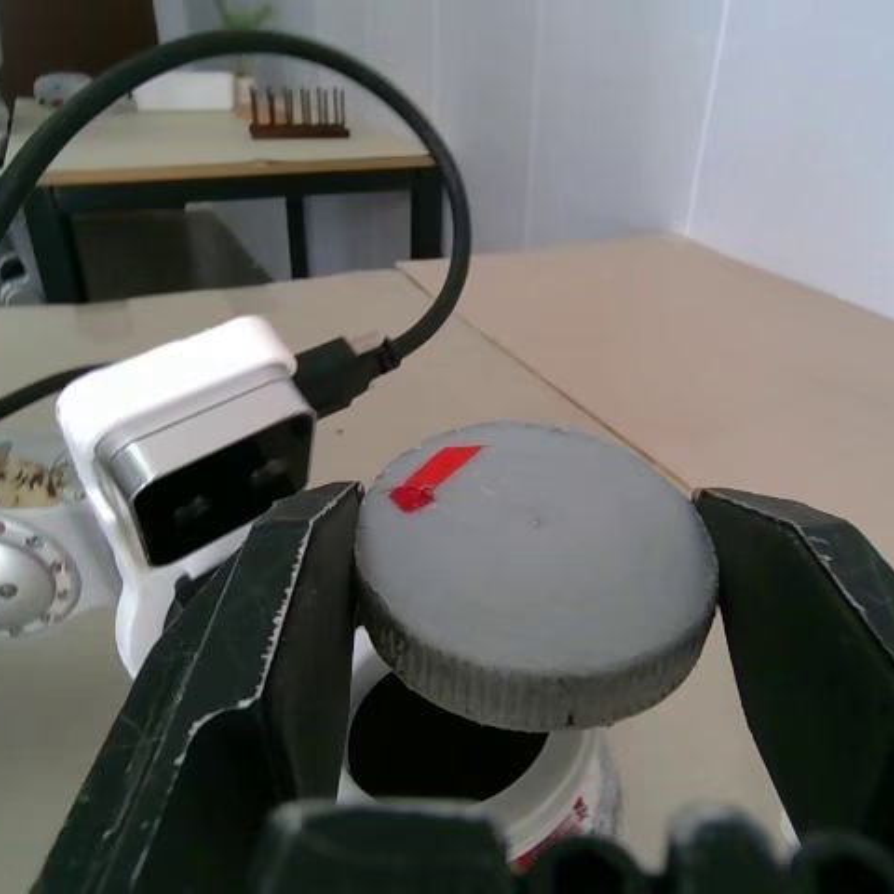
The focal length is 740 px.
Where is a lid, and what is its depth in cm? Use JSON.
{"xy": [533, 565], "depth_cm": 9.3}
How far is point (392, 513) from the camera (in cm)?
9.8
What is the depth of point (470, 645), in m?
0.083
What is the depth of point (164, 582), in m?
0.173
